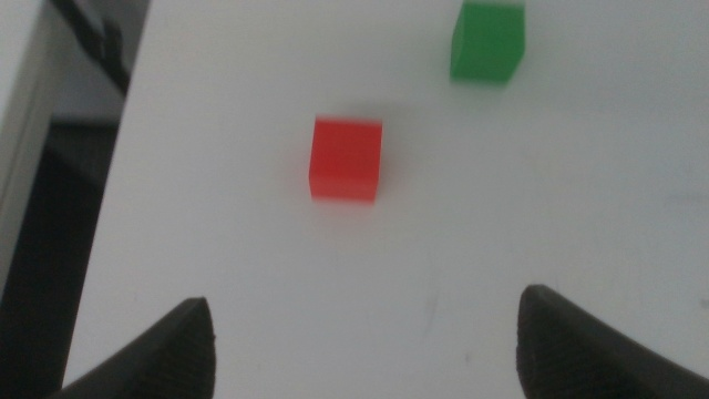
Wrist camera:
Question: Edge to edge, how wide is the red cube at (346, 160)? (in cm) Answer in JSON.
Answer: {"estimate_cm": 4.9}

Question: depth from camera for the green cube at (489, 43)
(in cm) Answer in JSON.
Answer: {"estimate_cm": 38.4}

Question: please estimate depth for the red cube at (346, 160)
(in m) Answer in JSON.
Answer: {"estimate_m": 0.350}

